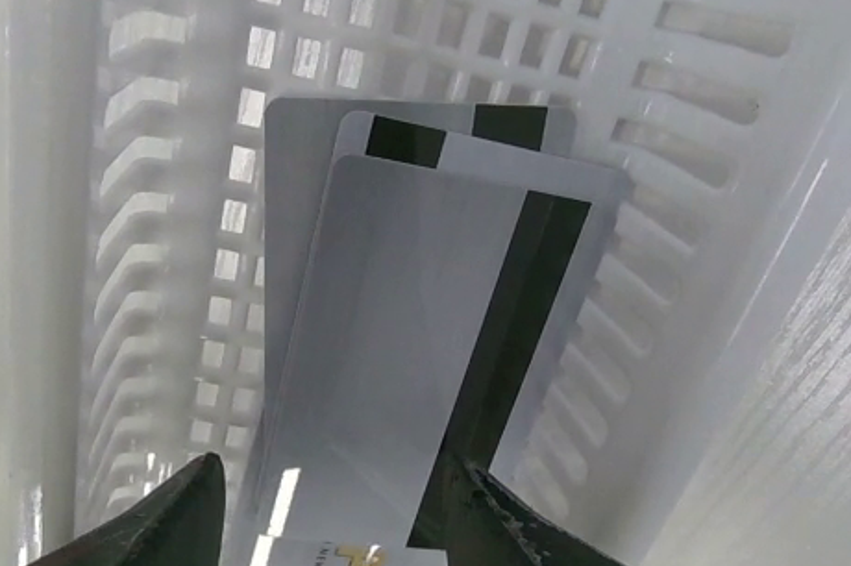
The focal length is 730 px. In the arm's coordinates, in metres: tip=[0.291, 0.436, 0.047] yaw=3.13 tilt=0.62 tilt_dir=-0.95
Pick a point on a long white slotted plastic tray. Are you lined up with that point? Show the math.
Long white slotted plastic tray: pixel (735, 60)
Where the gripper would land if it went straight down: (345, 454)
Offset right in the picture ≈ 0.061 m
Offset up in the picture ≈ 0.079 m
Picture right, in the arm's axes = (cos(yaw), sin(yaw)) = (cos(3.13), sin(3.13)) = (-1.000, 0.012)
Picture up, in the arm's axes = (-sin(yaw), cos(yaw)) = (-0.012, -1.000)
Move = offset right × picture right + offset up × picture up = 0.061 × (-1.000, 0.012) + 0.079 × (-0.012, -1.000) = (-0.062, -0.078) m
New position = tip + move = (0.291, 0.436) + (-0.062, -0.078) = (0.229, 0.358) m
Distance to move = √((-0.062)² + (-0.078)²) = 0.100 m
Lined up (within 0.02 m)? 0.100 ≥ 0.02, so no
